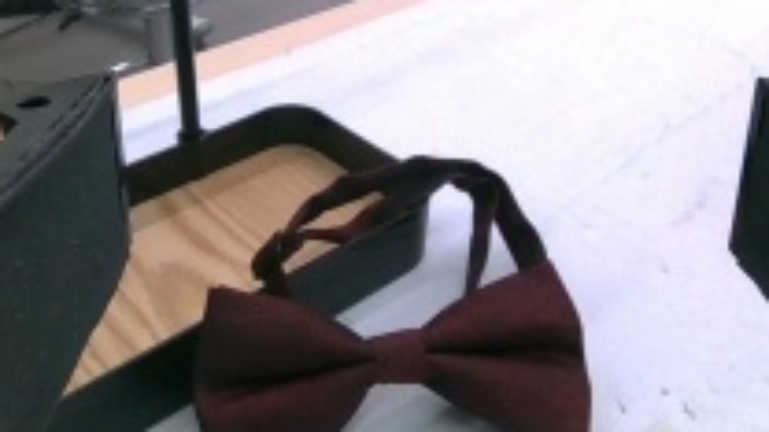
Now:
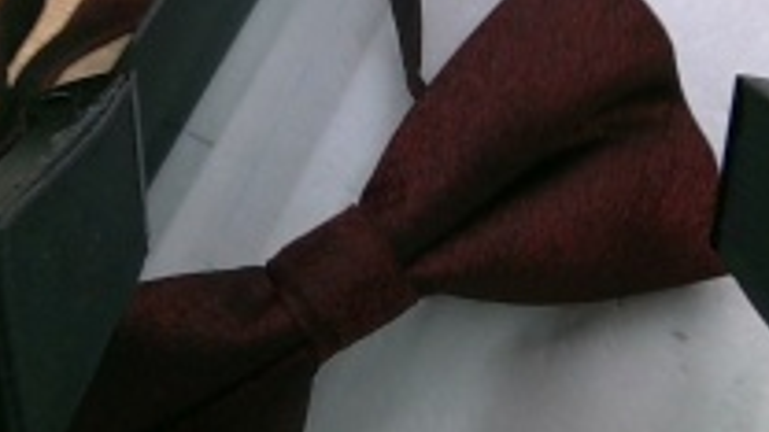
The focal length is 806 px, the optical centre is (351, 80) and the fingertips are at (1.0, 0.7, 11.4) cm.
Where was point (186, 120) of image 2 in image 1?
[344, 310]
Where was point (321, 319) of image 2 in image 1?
[385, 356]
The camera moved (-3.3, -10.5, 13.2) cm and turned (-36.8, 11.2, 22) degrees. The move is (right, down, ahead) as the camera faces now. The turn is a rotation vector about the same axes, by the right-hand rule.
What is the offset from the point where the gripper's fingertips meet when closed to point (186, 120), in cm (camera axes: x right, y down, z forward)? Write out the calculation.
In image 1: (344, 310)
Lens distortion: small
Corrected for the turn = (344, 310) rotated by (36.8, -11.2, -22) degrees = (167, -198)
Parallax in y = -198 - 120 = -318 px
Pixels from centre = -198 - 80 = -278 px
Depth = (focal length * move down - pixels from centre * move ahead) / parallax = (806 * (-10.5) - (-278) * 13.2) / (-318) = (-8463 - (-3669.6)) / (-318) = -4793.4 / (-318) = 15.1 cm
Right of the camera = (x - centre x) * depth / focal length = (186 - 351) * 15.1 / 806 = -3.1 cm
Down from the camera = (y - centre y) * depth / focal length = (120 - 80) * 15.1 / 806 = 0.7 cm
Offset = (right, down, depth) - fingertips = (-3.1, 0.7, 15.1) - (1.0, 0.7, 11.4) = (-4.1, 0.0, 3.7) cm
If I closed now, would that point be between the fingertips? no
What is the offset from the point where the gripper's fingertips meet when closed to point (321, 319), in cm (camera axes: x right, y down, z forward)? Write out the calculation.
In image 1: (385, 356)
Lens distortion: small
Corrected for the turn = (385, 356) rotated by (36.8, -11.2, -22) degrees = (224, -170)
Parallax in y = -170 - 319 = -489 px
Pixels from centre = -170 - 80 = -250 px
Depth = (focal length * move down - pixels from centre * move ahead) / parallax = (806 * (-10.5) - (-250) * 13.2) / (-489) = (-8463 - (-3300)) / (-489) = -5163 / (-489) = 10.6 cm
Right of the camera = (x - centre x) * depth / focal length = (321 - 351) * 10.6 / 806 = -0.4 cm
Down from the camera = (y - centre y) * depth / focal length = (319 - 80) * 10.6 / 806 = 3.1 cm
Offset = (right, down, depth) - fingertips = (-0.4, 3.1, 10.6) - (1.0, 0.7, 11.4) = (-1.4, 2.4, -0.8) cm
If I closed now, would that point be between the fingertips? no
